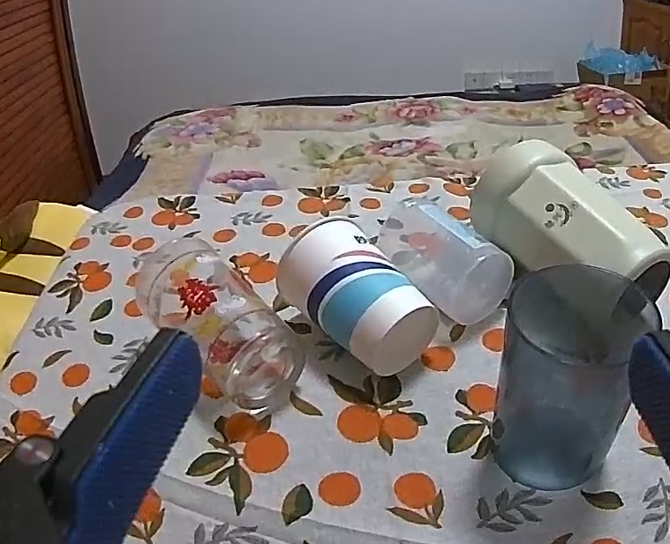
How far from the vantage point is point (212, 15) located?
6.676ft

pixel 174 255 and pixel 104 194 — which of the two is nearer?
pixel 174 255

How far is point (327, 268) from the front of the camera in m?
0.318

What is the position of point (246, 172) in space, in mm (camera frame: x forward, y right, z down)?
(1149, -193, -210)

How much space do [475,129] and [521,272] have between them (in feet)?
3.304

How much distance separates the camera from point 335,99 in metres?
1.525

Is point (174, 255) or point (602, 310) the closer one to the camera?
point (602, 310)

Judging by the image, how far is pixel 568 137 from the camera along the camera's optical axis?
123.7 centimetres

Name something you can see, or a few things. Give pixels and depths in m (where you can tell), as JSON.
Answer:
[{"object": "clear plastic cup", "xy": [447, 259]}, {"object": "cream mug", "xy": [562, 219], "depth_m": 0.322}, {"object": "blue translucent cup", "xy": [562, 378], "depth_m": 0.194}]

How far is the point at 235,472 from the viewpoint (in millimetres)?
273

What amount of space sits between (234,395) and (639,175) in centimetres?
45.9

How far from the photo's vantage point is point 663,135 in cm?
113.6

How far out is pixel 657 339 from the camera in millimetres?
98

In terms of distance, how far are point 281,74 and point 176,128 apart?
95.7cm

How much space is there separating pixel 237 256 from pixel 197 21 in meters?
1.968

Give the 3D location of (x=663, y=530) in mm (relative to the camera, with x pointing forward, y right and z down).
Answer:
(209, 152, 136)

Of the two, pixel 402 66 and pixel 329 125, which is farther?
pixel 402 66

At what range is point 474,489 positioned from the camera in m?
0.252
